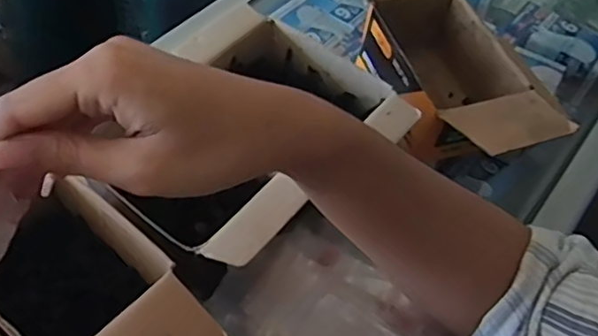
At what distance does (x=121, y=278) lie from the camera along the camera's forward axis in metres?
0.368

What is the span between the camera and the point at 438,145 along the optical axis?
0.474 m

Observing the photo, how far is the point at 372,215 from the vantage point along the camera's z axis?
27.1 cm

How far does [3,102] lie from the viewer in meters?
0.204

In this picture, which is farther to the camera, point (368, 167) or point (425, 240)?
point (425, 240)

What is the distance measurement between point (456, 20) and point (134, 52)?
39.1cm

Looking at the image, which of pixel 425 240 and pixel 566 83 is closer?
pixel 425 240

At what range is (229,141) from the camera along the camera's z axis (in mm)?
214

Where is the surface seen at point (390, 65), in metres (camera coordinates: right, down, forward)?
(0.077, -0.086, 0.498)

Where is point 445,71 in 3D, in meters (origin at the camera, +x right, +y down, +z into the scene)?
(0.134, -0.089, 0.545)

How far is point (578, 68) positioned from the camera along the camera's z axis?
700 mm

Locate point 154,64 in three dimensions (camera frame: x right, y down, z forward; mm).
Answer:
(-51, -36, 203)

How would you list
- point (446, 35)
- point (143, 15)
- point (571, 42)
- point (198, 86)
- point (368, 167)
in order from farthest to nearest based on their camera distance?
1. point (143, 15)
2. point (571, 42)
3. point (446, 35)
4. point (368, 167)
5. point (198, 86)

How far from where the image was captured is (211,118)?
209mm

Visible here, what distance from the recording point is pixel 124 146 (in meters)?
0.210

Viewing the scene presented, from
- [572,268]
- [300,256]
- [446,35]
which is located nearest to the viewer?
[572,268]

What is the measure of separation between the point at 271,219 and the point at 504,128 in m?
0.185

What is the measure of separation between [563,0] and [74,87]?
2.724ft

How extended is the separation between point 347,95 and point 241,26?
9.9cm

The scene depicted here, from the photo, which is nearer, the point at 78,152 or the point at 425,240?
the point at 78,152

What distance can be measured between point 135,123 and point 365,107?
10.45 inches

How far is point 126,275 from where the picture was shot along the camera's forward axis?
1.211ft

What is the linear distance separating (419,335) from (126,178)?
0.232 metres
